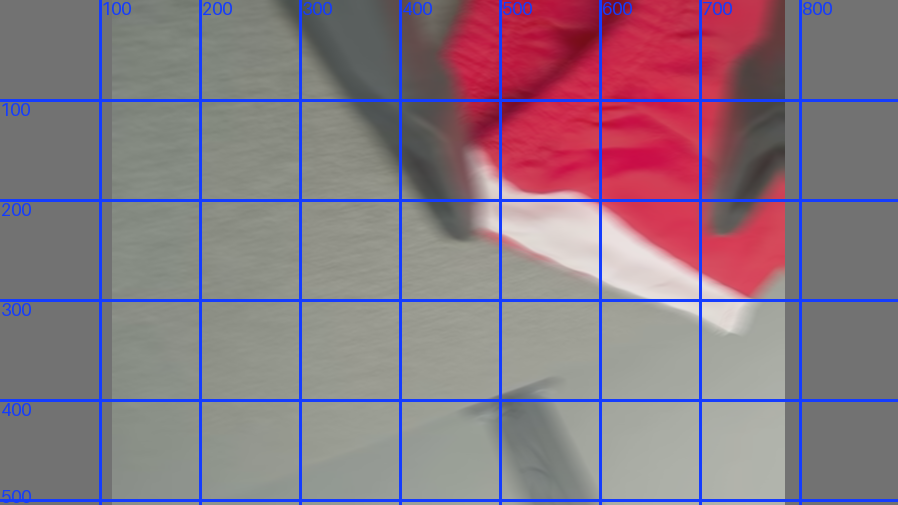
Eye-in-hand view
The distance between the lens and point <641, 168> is 22.1 cm.
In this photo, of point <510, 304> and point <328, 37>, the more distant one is point <510, 304>.
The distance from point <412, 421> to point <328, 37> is 34.1 cm.
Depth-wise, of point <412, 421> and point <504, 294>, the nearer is point <504, 294>.
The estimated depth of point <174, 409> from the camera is 28.2 cm.
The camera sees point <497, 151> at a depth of 18.5 cm.
